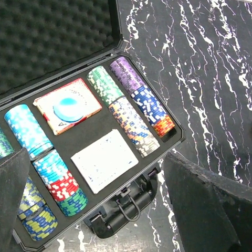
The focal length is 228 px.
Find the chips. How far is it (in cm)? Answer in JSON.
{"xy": [28, 128], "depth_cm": 33.1}
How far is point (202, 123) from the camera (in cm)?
50.5
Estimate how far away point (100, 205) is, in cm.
33.5
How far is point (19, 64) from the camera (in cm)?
36.0
